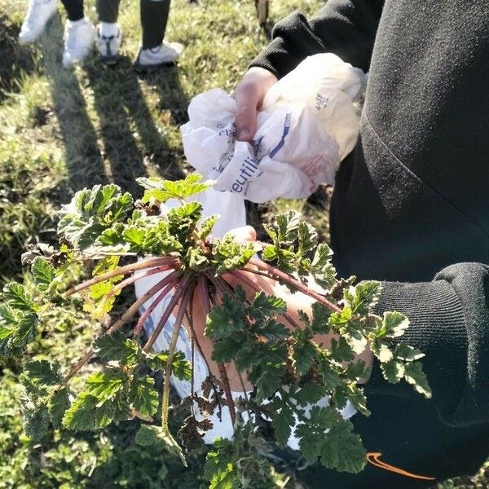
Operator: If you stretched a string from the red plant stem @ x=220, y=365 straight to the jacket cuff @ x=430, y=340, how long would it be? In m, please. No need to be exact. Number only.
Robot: 0.17
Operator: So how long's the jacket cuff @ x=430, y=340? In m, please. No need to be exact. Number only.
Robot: 0.11
